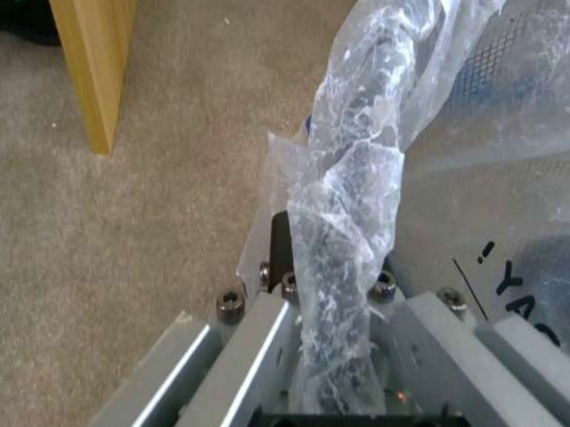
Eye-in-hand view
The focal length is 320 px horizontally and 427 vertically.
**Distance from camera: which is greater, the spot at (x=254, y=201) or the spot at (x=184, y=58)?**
spot at (x=184, y=58)

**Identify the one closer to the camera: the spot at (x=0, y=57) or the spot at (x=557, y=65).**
spot at (x=557, y=65)

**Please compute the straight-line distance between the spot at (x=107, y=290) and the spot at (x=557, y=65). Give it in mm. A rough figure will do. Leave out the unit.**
436

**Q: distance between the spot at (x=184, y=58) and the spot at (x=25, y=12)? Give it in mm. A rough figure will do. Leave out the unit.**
259

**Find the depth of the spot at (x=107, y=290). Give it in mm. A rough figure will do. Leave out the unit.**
381

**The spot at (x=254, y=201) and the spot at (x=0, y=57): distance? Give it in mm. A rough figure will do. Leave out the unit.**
438

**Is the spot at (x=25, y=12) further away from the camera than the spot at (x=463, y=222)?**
Yes.

